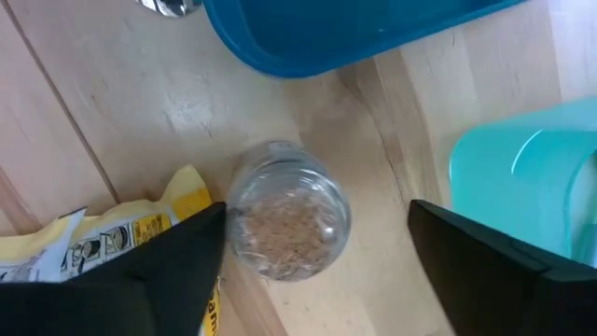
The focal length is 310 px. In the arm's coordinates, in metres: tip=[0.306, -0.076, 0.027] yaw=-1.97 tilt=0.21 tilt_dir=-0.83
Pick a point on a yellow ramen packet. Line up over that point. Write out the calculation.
Yellow ramen packet: at (52, 255)
Spot straight below the gripper: (327, 218)
Gap right in the picture ~ -0.097 m
Gap up in the picture ~ -0.014 m
Picture right, in the arm's axes = (cos(yaw), sin(yaw)) = (cos(-1.97), sin(-1.97)) = (-0.389, -0.921)
Picture up, in the arm's axes = (-sin(yaw), cos(yaw)) = (0.921, -0.389)
Move = gap right * picture right + gap up * picture up = -0.097 * (-0.389, -0.921) + (-0.014) * (0.921, -0.389) = (0.025, 0.095) m
Target = tip + move = (0.306, -0.076) + (0.025, 0.095) = (0.331, 0.019) m
Length of the move = sqrt(0.025**2 + 0.095**2) = 0.098 m
Lined up before the move (within 0.02 m)? 0.098 >= 0.02, so no
